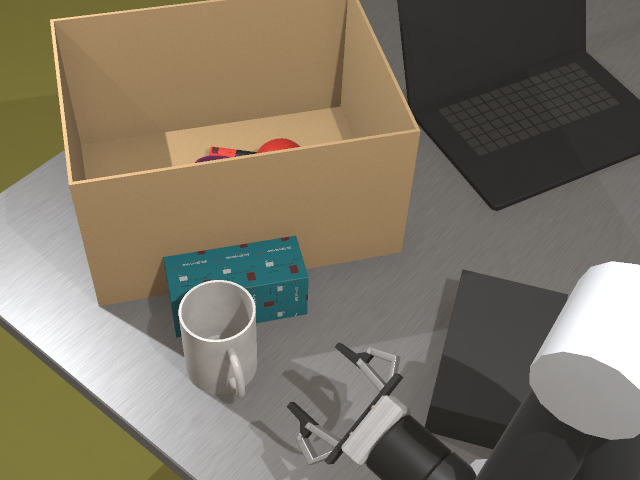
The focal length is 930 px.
- How far is pixel (356,468) from me, looking through this camera, in meters?
- 1.04 meters
- I'd like to know which is nearer the camera: pixel (331,226) or the laptop located at (514,94).
- pixel (331,226)
- What's the as-the-crow-flies distance from the box located at (248,269) to the laptop located at (514,94), in meters?
- 0.57 meters
- In terms of distance from the camera, does pixel (462,173) exceed the mug located at (219,320)? True or false?
- true
- Give an estimate of the distance between pixel (462,173) and the mug located at (219,320). [meters]
- 0.44 meters
- What's the distance to the box located at (248,269) from the camera position, in meters?
- 1.12 meters
- Give the depth of pixel (222,255) relative to the camera. [meters]
- 1.13 meters
